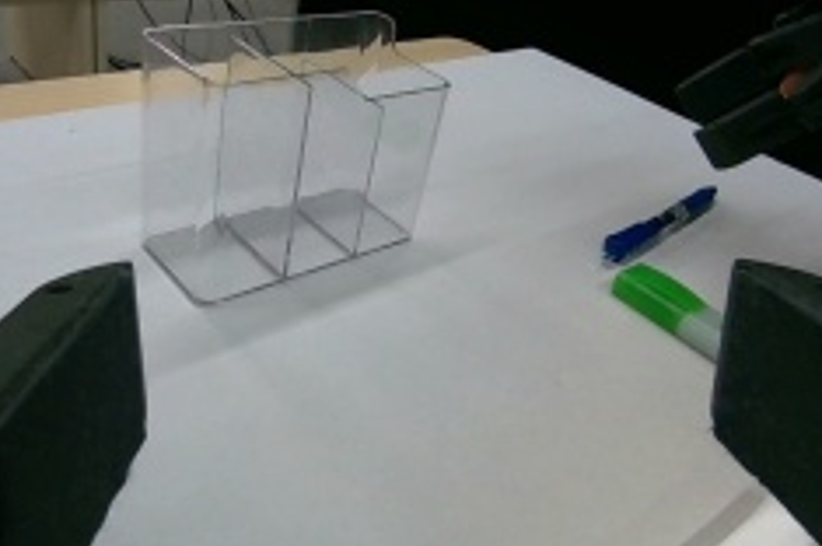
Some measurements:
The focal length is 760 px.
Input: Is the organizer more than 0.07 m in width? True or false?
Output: True
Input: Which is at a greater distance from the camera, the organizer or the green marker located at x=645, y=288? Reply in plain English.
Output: the green marker
